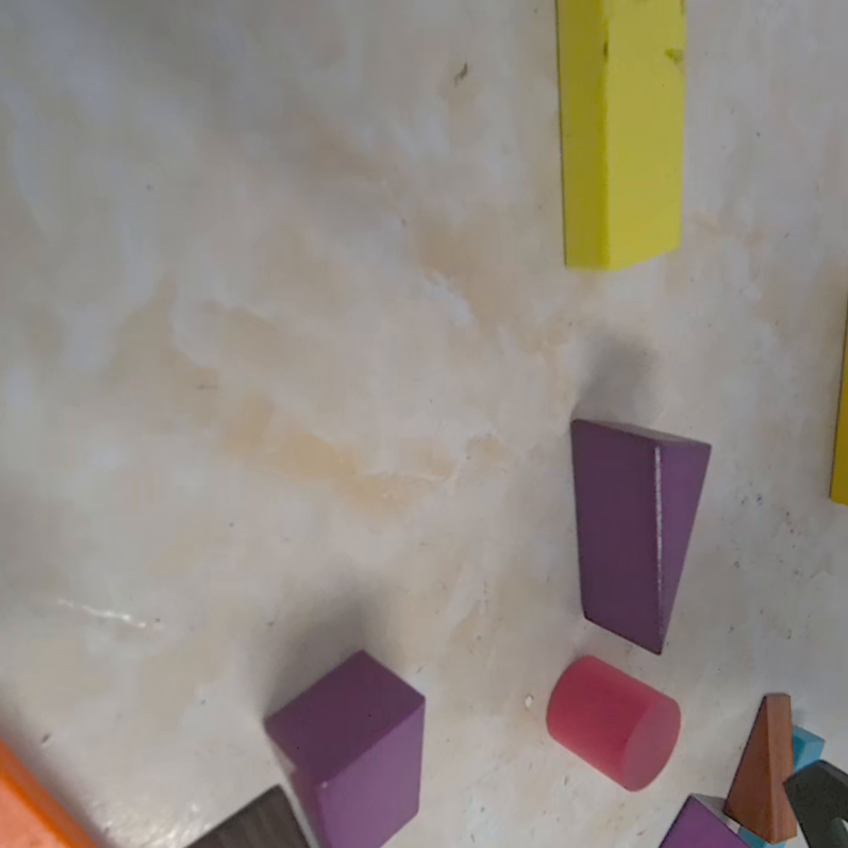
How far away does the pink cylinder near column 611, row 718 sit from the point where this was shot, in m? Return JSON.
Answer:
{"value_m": 0.213}
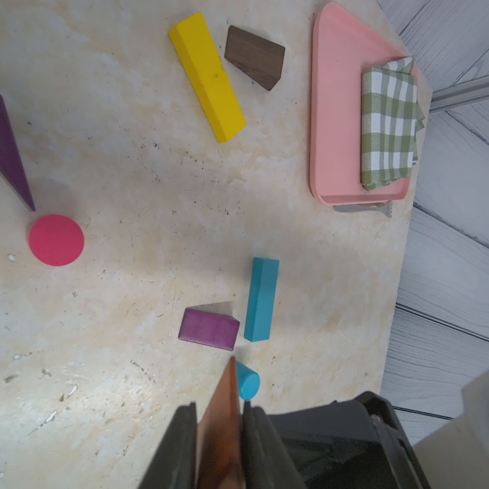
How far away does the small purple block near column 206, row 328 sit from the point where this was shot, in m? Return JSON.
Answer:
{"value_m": 0.265}
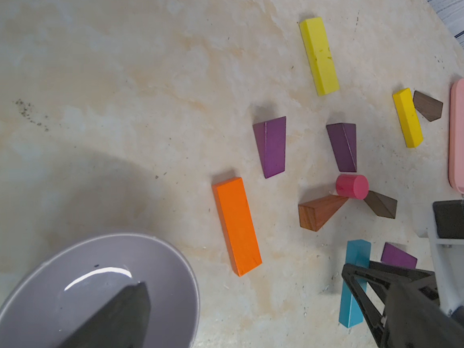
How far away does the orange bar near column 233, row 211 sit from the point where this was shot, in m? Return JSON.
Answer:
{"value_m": 0.268}
